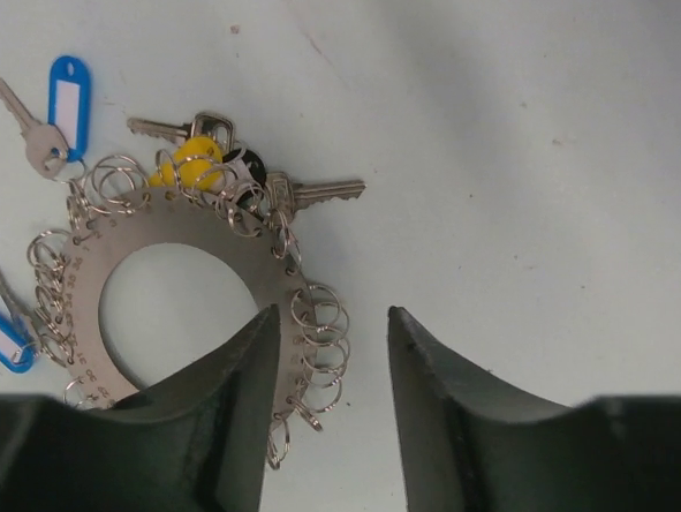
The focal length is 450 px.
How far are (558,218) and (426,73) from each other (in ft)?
0.271

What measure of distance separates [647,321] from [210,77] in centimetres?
22.0

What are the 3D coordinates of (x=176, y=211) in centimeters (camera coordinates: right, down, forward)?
(-7.7, -2.1, 21.1)

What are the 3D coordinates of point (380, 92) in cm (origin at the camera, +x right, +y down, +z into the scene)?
(1.7, -6.9, 19.2)

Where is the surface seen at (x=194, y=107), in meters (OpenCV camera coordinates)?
(-0.067, -0.068, 0.205)

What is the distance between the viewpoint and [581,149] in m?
0.185

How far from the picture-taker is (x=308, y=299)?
211mm

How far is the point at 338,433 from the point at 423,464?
0.152 meters

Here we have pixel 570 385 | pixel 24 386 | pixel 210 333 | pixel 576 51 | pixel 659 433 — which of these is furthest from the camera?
pixel 24 386

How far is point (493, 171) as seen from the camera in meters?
0.191

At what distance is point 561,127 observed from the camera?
184 millimetres

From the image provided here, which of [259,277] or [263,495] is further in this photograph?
[263,495]

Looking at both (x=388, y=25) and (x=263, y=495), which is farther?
(x=263, y=495)

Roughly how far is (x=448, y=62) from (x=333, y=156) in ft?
0.200

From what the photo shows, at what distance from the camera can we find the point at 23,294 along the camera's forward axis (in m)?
0.237

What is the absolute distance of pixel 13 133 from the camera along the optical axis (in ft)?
0.725

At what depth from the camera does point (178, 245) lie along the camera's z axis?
0.715 feet

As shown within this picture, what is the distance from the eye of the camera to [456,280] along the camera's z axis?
0.202 m

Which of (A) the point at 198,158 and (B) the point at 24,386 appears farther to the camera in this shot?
(B) the point at 24,386

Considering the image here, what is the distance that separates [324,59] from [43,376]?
0.738 feet

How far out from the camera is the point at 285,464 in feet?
0.767

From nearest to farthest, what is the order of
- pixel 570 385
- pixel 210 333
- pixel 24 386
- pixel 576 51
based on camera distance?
pixel 576 51 → pixel 570 385 → pixel 210 333 → pixel 24 386

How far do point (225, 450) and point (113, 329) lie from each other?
19.0cm
